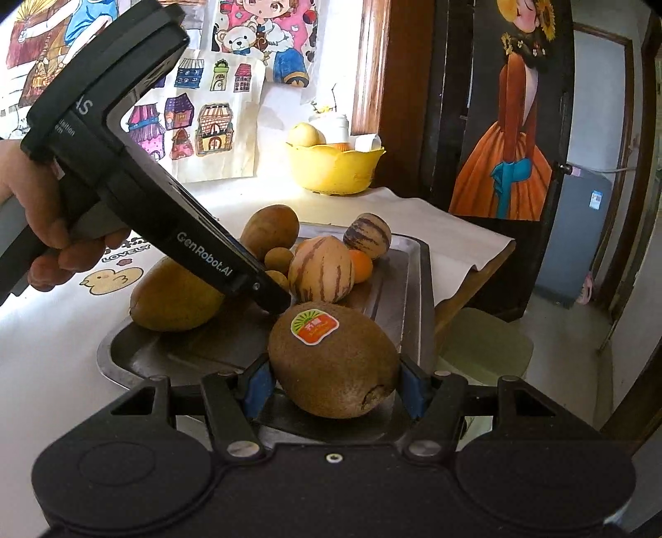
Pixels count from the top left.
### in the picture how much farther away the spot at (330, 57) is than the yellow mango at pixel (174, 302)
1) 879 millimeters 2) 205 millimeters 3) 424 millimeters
3

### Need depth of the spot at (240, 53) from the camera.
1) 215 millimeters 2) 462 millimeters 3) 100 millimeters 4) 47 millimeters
2

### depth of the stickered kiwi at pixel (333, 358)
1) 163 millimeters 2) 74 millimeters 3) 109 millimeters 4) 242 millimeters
3

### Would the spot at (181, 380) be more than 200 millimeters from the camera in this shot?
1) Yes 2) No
2

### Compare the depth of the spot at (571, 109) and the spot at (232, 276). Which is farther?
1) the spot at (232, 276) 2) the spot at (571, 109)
2

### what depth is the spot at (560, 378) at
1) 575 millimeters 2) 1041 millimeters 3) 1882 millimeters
2

